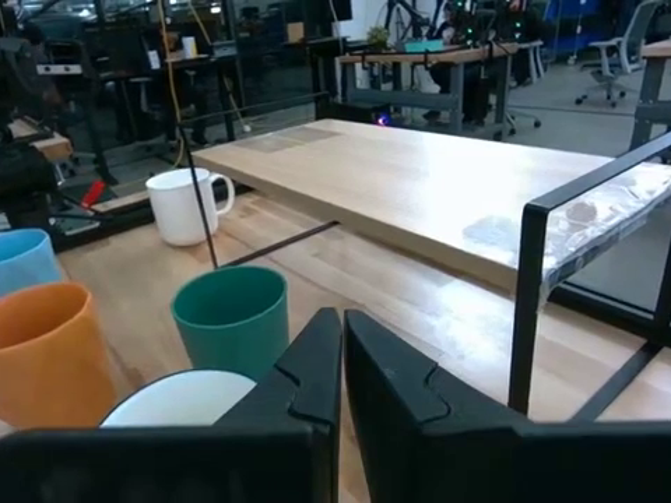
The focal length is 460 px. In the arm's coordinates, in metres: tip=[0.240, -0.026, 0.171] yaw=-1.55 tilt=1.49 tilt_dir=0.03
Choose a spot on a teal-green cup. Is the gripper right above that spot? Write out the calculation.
Teal-green cup: at (231, 305)
Where the gripper would land: below the picture
Offset right in the picture ≈ -0.084 m
Offset up in the picture ≈ 0.204 m
Picture right, in the arm's axes = (cos(yaw), sin(yaw)) = (cos(-1.55), sin(-1.55)) = (0.021, -1.000)
Picture up, in the arm's axes = (-sin(yaw), cos(yaw)) = (1.000, 0.021)
Move = offset right · picture right + offset up · picture up = -0.084 · (0.021, -1.000) + 0.204 · (1.000, 0.021) = (0.202, 0.088) m
Goal = tip + move = (0.240, -0.026) + (0.202, 0.088) = (0.442, 0.062) m
Distance to move = √(0.202² + 0.088²) = 0.220 m
Lined up (within 0.02 m)? 0.220 ≥ 0.02, so no
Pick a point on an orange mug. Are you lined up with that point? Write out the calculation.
Orange mug: at (48, 397)
Where the gripper would land: below the picture
Offset right in the picture ≈ -0.207 m
Offset up in the picture ≈ 0.145 m
Picture right, in the arm's axes = (cos(yaw), sin(yaw)) = (cos(-1.55), sin(-1.55)) = (0.021, -1.000)
Picture up, in the arm's axes = (-sin(yaw), cos(yaw)) = (1.000, 0.021)
Move = offset right · picture right + offset up · picture up = -0.207 · (0.021, -1.000) + 0.145 · (1.000, 0.021) = (0.141, 0.210) m
Goal = tip + move = (0.240, -0.026) + (0.141, 0.210) = (0.381, 0.184) m
Distance to move = √(0.141² + 0.210²) = 0.253 m
Lined up (within 0.02 m)? 0.253 ≥ 0.02, so no
